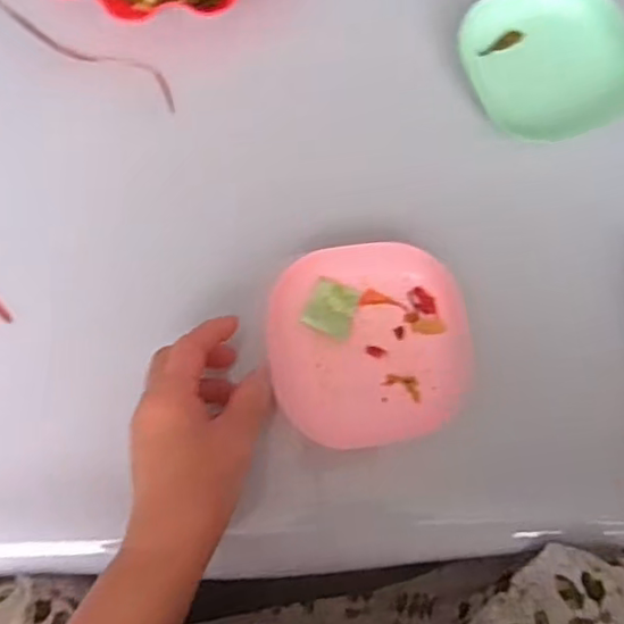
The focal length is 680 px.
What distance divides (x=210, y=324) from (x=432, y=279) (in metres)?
0.153

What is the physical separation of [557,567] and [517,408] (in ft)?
0.408

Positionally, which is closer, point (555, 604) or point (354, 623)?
point (555, 604)

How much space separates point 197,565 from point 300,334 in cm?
15.8

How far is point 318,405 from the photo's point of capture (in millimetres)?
450

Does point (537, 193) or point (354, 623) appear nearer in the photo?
point (537, 193)

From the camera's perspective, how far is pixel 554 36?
0.482m

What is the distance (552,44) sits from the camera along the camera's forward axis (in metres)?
0.484

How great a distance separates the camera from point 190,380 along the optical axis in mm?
388

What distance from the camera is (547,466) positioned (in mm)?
518

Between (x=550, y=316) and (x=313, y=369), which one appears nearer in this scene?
(x=313, y=369)

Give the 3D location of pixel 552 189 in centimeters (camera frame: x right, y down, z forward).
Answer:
(18.3, -9.4, 50.5)

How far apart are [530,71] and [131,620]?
437mm

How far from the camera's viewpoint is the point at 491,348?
537 mm

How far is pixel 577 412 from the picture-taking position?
510mm

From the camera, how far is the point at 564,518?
1.647ft

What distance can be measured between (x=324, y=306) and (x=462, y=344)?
0.095m

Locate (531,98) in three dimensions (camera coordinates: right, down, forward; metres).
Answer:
(0.167, -0.163, 0.498)

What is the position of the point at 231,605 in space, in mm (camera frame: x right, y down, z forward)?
(-72, 258, 648)

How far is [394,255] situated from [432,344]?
6.6cm

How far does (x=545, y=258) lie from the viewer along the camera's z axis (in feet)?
1.690

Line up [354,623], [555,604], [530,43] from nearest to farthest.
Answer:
[555,604] < [530,43] < [354,623]

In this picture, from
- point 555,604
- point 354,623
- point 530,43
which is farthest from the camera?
point 354,623
